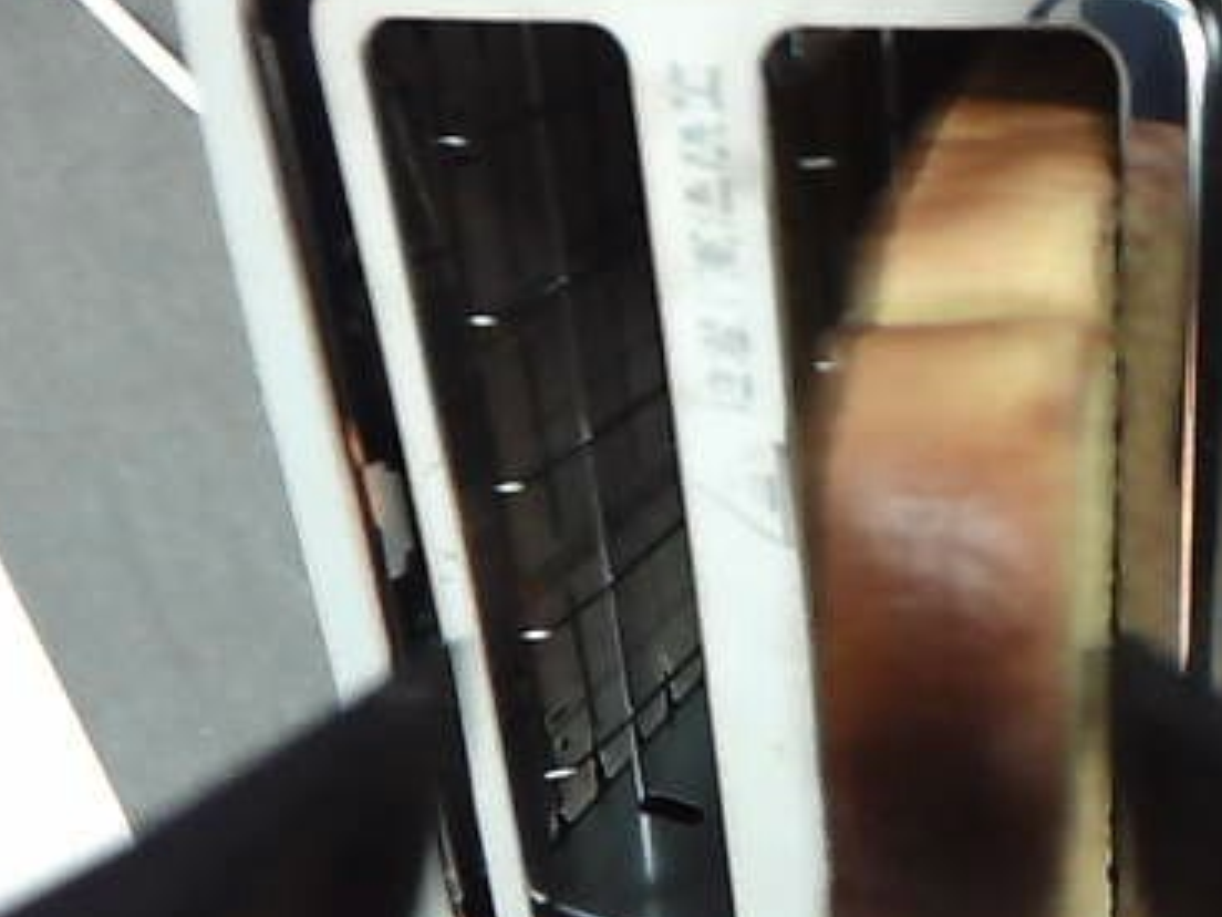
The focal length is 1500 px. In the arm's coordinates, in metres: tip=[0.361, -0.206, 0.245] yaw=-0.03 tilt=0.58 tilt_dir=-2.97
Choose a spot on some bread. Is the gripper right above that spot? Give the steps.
Bread: pixel (961, 519)
Where the gripper would land: (1023, 498)
Offset right in the image ≈ 0.014 m (as if seen from straight overhead; perspective puts the point's pixel left of the landing spot)
Offset up in the image ≈ 0.027 m
Image right, in the arm's axes = (cos(yaw), sin(yaw)) = (cos(-0.03), sin(-0.03)) = (1.000, -0.030)
Image up, in the arm's axes = (-sin(yaw), cos(yaw)) = (0.030, 1.000)
Move = offset right · image right + offset up · image up = 0.014 · (1.000, -0.030) + 0.027 · (0.030, 1.000) = (0.015, 0.027) m
Target = tip + move = (0.361, -0.206) + (0.015, 0.027) = (0.376, -0.179) m
Distance to move = √(0.015² + 0.027²) = 0.031 m
Lined up (within 0.02 m)? 0.031 ≥ 0.02, so no
